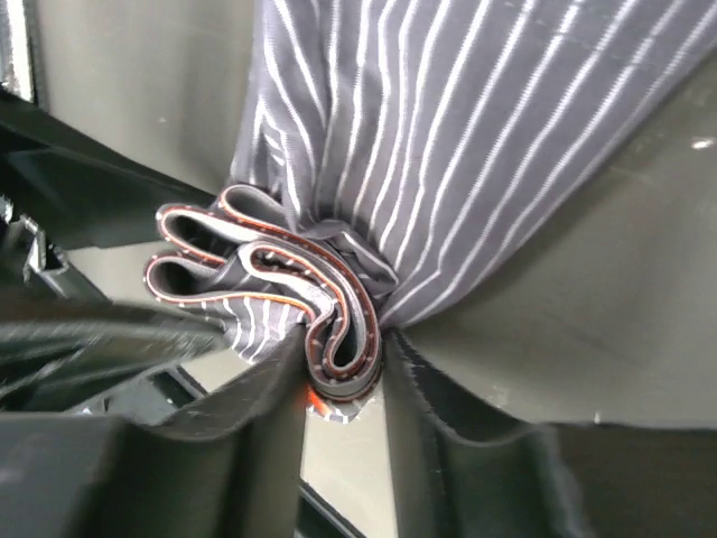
**Estimate the distance from the camera to the grey pinstriped underwear at pixel (424, 129). Give it in m. Answer in JSON.**
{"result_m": 0.111}

**Sideways adjustment for the grey pinstriped underwear at pixel (424, 129)? Give it in m. Answer in JSON. Use signs: + is left.**
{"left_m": -0.020}

